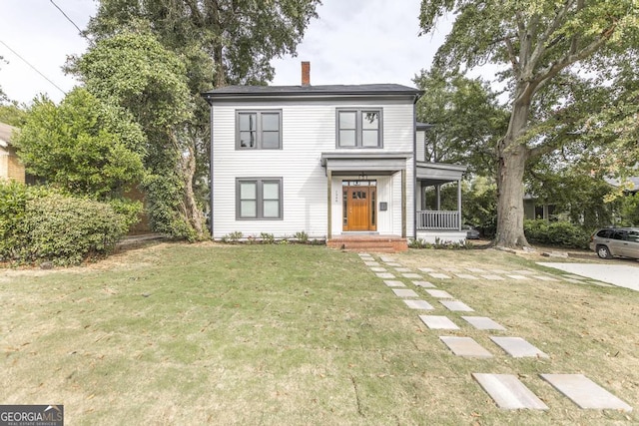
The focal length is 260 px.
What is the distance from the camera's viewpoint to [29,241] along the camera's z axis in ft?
20.5

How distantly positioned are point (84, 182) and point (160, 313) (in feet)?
22.4

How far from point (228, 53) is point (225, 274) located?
55.7ft

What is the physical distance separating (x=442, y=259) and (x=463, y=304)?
4497mm

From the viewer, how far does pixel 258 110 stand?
11.5 m

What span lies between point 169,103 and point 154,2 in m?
7.58

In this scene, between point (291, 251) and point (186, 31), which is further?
point (186, 31)

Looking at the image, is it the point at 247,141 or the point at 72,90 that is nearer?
the point at 72,90

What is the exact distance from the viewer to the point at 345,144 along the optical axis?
11648mm

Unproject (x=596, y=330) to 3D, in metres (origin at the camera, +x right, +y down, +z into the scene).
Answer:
(3.66, 1.56, 3.46)

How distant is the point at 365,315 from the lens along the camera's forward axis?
3711 millimetres

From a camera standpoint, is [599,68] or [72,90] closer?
[72,90]

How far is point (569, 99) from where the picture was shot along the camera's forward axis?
475 inches

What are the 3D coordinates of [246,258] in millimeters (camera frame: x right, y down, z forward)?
(-2147, 1344, 7656)

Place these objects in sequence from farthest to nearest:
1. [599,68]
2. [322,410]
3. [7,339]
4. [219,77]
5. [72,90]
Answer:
[219,77] > [599,68] > [72,90] > [7,339] > [322,410]

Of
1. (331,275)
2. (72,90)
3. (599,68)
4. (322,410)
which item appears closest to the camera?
(322,410)

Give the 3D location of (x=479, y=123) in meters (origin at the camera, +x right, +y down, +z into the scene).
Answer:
(10.13, -5.68, 16.55)

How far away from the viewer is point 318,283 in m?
5.28

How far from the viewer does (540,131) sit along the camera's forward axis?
1006 cm

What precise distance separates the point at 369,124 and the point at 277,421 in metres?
11.5

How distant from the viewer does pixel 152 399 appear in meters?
2.04

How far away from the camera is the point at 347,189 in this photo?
38.8 ft

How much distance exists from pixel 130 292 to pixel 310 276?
3322mm
